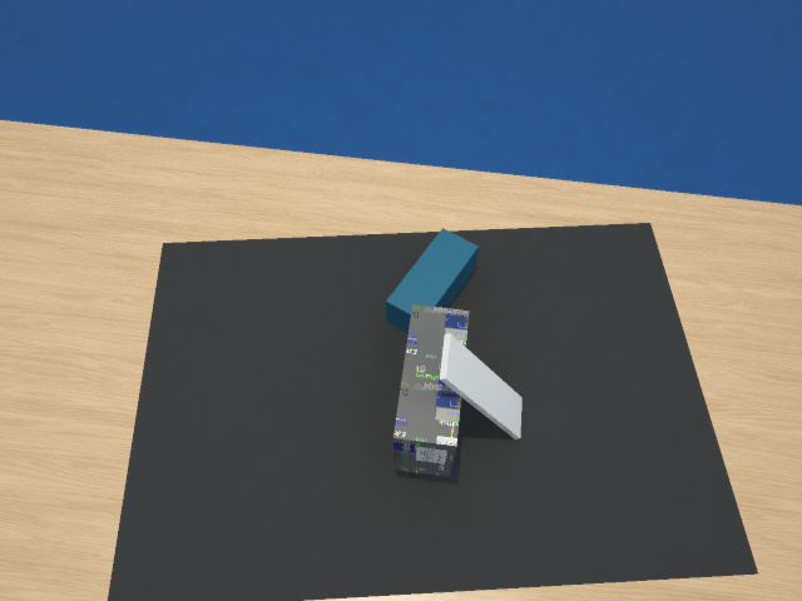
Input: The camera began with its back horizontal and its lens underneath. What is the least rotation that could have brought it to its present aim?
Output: 32°
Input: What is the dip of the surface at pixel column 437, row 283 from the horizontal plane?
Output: 0°
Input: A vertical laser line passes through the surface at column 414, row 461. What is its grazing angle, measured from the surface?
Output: 0°
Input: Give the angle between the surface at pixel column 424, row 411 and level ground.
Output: 0°
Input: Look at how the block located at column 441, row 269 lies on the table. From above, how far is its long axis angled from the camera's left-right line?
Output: 57°
